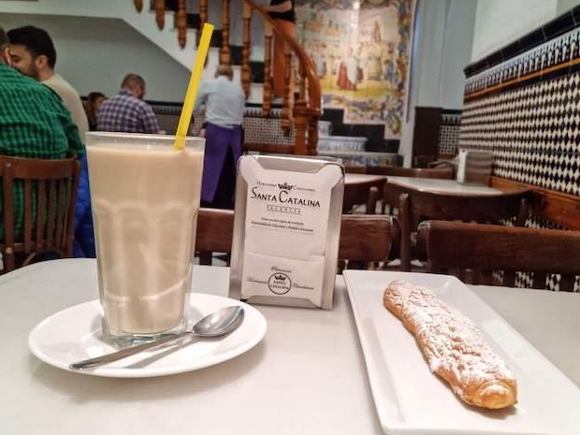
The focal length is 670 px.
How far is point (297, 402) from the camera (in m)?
0.41
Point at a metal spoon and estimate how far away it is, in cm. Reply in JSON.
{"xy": [198, 329], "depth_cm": 48.4}
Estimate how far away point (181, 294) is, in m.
0.51
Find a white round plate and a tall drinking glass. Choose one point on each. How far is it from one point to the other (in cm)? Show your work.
White round plate: at (89, 342), depth ≈ 46.9 cm
Tall drinking glass: at (144, 230), depth ≈ 48.8 cm
Offset across the image ≈ 8.5 cm
Depth offset = 48.8 − 46.9 = 1.9 cm
Total distance = √(offset across the image² + depth offset²) = √(8.5² + 1.9²) = 8.7 cm
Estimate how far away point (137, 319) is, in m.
0.49
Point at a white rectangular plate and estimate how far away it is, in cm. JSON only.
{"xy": [436, 399], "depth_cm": 40.7}
